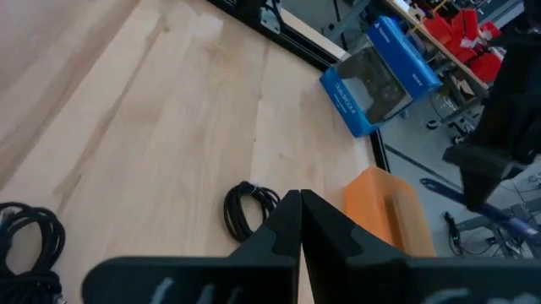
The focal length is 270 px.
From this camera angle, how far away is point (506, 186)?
355.8 centimetres

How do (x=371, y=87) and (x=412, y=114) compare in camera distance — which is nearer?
(x=371, y=87)

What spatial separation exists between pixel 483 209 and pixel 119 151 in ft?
1.471

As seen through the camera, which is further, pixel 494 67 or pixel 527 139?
pixel 494 67

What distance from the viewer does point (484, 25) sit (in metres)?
3.252

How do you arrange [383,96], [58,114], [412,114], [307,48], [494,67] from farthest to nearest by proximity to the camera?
1. [412,114]
2. [494,67]
3. [307,48]
4. [383,96]
5. [58,114]

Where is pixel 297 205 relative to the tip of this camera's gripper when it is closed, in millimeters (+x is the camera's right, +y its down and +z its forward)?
(-2, -2, -21)

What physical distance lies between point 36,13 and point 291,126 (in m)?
0.381

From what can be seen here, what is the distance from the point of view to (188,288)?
3.6 cm

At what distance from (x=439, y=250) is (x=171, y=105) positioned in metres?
2.506

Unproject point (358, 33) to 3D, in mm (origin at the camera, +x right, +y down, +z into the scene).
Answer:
(1010, -1397, 3170)

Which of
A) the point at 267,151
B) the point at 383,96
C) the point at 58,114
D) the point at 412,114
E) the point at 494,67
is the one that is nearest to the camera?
the point at 58,114

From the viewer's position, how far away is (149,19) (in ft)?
1.421

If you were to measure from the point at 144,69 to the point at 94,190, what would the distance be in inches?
7.38

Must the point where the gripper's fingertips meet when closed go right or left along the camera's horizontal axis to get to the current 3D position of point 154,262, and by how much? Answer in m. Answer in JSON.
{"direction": "left", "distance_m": 0.026}

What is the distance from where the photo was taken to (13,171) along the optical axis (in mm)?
241

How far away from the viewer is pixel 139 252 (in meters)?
0.264

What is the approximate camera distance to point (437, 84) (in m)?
0.500

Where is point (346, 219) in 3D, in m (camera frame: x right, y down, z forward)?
(0.021, 0.018, 0.076)

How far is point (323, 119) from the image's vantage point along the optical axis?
1.862 feet

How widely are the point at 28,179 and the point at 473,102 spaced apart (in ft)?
12.767

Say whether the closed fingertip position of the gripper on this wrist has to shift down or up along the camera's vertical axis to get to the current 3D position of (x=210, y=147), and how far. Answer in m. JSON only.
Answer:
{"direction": "up", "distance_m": 0.027}

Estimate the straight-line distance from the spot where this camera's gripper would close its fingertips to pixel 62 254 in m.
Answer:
0.235

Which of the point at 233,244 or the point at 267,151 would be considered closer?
the point at 233,244

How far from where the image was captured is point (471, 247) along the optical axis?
95.43 inches

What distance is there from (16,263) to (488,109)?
0.482 m

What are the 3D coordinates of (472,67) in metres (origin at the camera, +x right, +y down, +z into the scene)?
(1.906, -0.822, 2.582)
